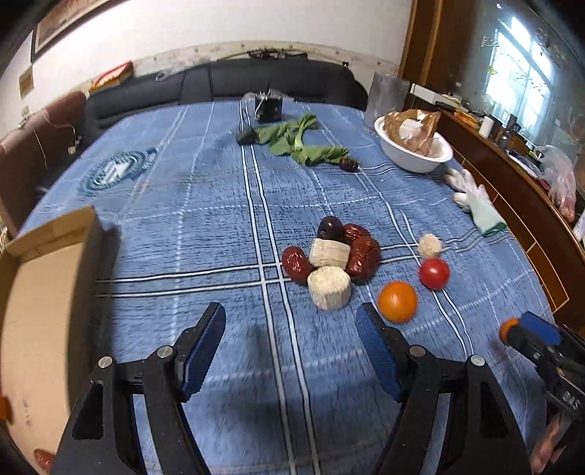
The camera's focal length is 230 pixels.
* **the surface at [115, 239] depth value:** 18 cm
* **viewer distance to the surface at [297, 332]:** 15 cm
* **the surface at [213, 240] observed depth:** 20 cm
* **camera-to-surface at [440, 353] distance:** 14 cm
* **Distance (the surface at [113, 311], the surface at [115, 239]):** 8 cm
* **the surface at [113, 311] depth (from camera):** 14 cm
